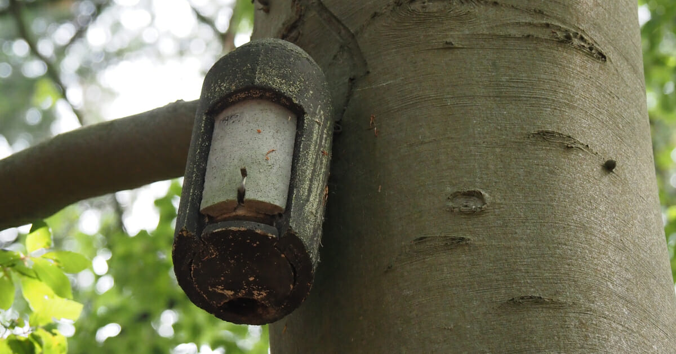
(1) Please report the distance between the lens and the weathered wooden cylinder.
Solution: The weathered wooden cylinder sits about 1.14 meters away.
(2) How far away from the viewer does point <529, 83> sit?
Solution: About 1.26 meters.
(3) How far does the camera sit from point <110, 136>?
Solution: I'd estimate 1.68 meters.
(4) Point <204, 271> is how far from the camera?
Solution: Maybe 1.16 meters.
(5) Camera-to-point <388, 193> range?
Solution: It's about 1.23 meters away.
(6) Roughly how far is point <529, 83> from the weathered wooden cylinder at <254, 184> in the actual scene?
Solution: It's about 0.37 meters.
